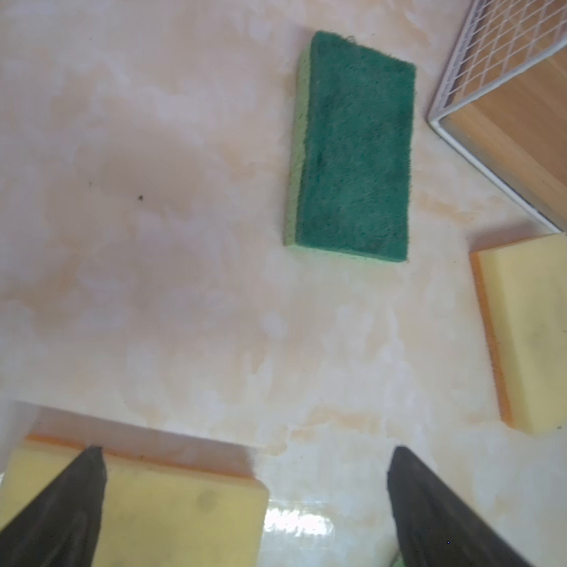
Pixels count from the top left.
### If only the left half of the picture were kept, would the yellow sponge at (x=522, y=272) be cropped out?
yes

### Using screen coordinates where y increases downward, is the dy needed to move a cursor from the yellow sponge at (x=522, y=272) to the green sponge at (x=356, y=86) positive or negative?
negative

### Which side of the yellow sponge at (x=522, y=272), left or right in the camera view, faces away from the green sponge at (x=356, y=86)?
right

